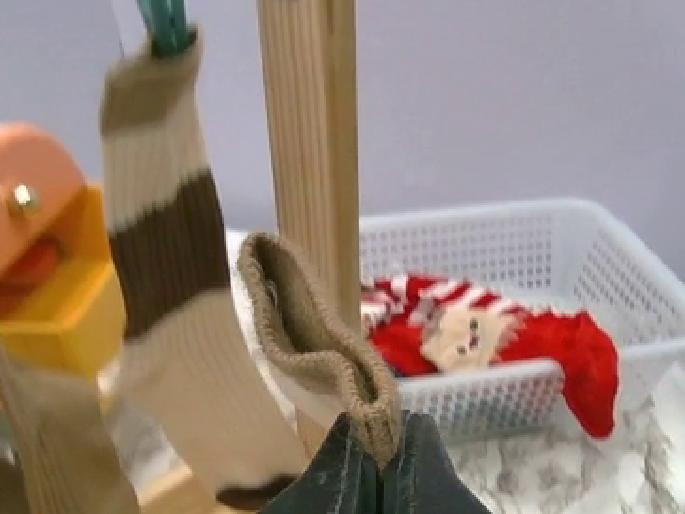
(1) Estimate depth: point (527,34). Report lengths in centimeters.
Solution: about 74.0 cm
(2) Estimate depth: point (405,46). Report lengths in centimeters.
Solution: about 79.8 cm
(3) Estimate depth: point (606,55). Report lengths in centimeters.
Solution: about 71.7 cm
